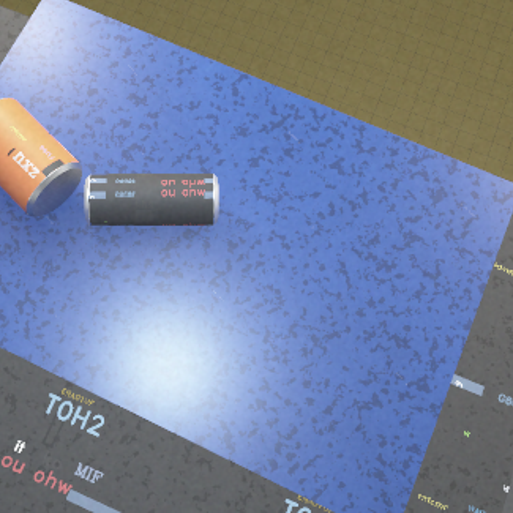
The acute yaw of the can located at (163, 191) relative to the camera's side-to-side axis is 2 deg.
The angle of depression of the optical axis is 71 deg.
